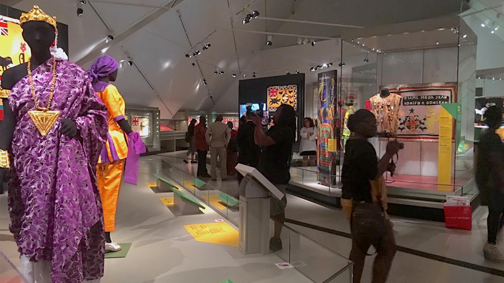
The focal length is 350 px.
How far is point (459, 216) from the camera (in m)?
4.219
